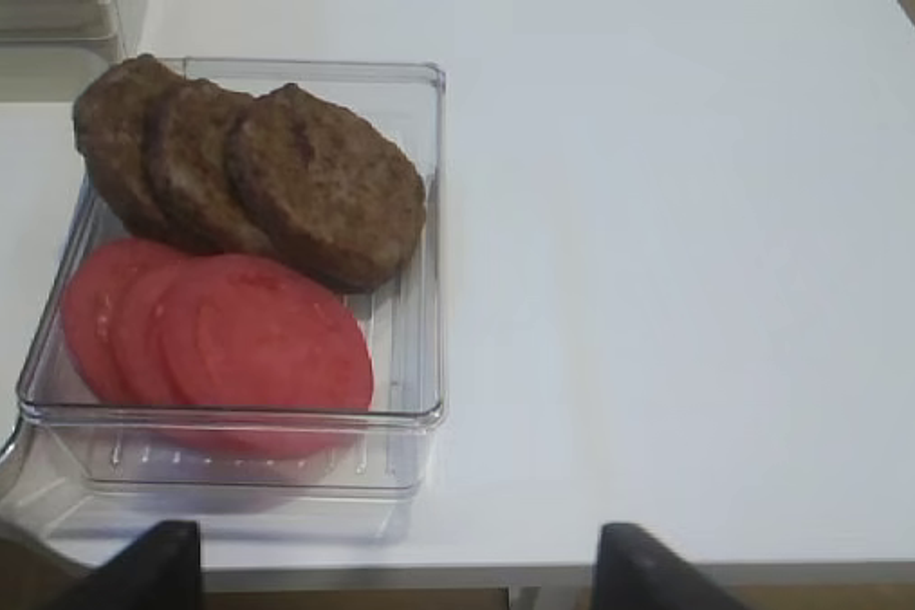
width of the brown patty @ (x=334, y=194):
8.3 cm.
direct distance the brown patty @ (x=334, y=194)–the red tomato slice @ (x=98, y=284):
10.0 cm.
